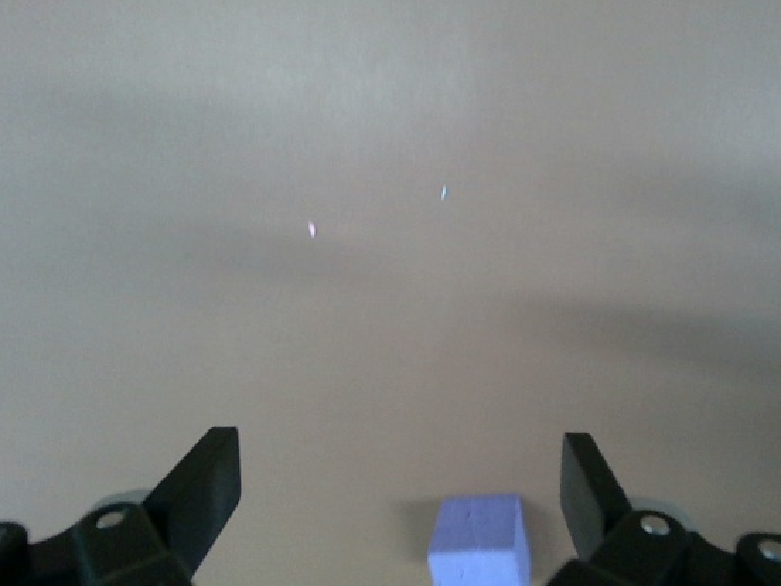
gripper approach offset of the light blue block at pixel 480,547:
19.1 cm
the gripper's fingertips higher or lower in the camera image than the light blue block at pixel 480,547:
higher
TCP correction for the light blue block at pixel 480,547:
right: 4.0 cm; down: 15.4 cm
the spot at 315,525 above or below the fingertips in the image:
below
